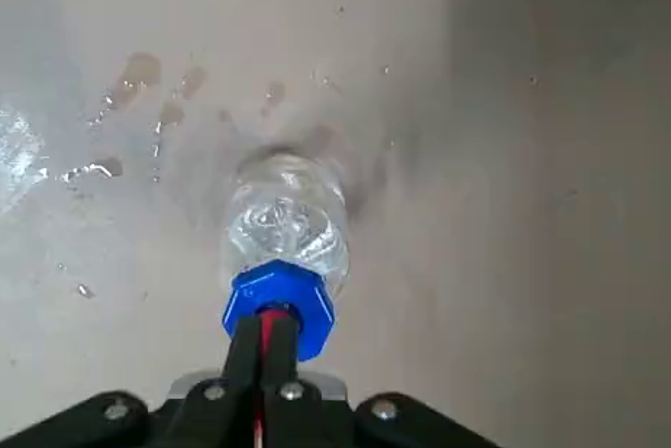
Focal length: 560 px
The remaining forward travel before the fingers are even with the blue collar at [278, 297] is 2.0 cm.
